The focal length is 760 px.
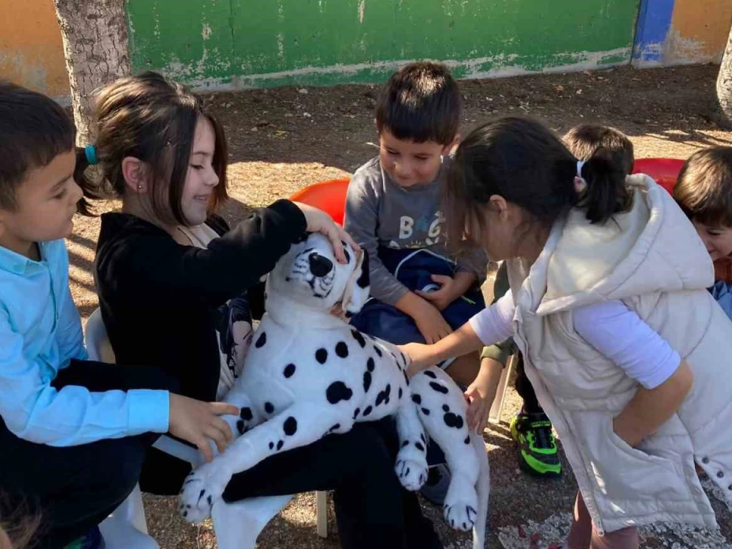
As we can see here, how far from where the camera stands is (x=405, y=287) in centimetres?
247

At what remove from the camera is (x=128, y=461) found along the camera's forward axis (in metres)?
1.53

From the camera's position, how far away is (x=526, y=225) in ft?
5.88

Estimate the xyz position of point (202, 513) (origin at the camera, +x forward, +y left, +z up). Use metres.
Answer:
(1.62, 0.35, -0.51)

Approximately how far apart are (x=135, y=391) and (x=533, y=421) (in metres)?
1.62

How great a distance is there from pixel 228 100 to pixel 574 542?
210 inches

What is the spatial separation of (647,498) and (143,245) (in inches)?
53.2

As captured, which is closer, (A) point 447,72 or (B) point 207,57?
(A) point 447,72

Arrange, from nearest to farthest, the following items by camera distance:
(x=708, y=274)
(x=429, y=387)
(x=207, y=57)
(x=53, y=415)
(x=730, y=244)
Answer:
1. (x=53, y=415)
2. (x=708, y=274)
3. (x=429, y=387)
4. (x=730, y=244)
5. (x=207, y=57)

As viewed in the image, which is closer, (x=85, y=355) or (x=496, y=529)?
(x=85, y=355)

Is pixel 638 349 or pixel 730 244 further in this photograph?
pixel 730 244

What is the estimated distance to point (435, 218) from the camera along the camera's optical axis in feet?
8.30

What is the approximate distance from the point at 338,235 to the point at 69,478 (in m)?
0.83

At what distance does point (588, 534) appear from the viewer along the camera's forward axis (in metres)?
2.19

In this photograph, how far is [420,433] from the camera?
2002 millimetres

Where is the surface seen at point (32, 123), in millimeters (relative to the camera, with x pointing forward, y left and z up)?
(1523, 672, 305)

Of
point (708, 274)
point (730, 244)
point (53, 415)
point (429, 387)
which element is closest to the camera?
point (53, 415)

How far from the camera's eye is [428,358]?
6.98 ft

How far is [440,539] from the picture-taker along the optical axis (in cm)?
234

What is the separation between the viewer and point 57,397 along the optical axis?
150 cm

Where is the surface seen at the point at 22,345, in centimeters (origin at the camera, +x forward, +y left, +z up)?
(153, 70, -14)

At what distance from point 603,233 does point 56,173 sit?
1185mm

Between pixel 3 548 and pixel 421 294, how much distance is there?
1627 mm
